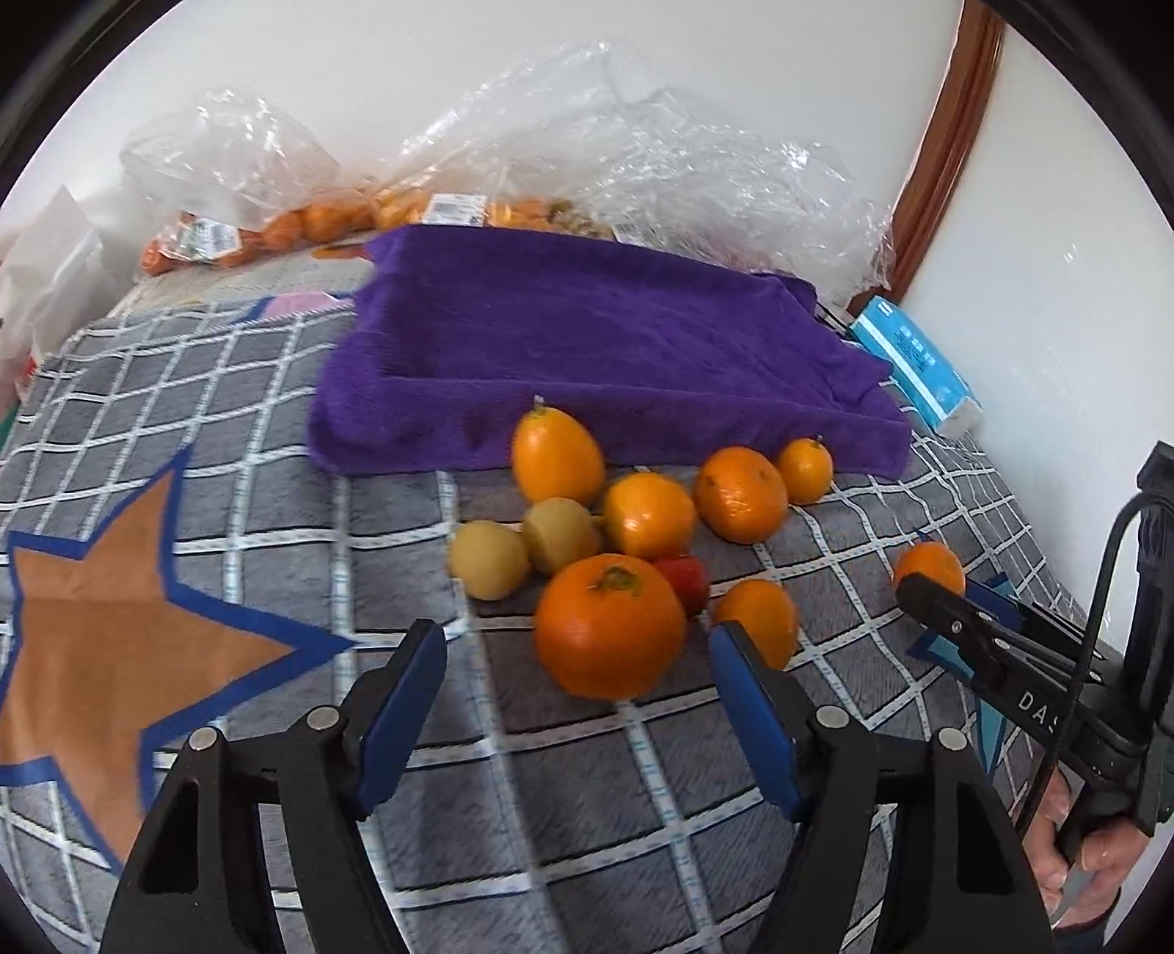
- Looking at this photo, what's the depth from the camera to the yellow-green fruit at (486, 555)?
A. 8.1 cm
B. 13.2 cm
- B
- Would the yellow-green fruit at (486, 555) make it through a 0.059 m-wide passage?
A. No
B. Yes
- B
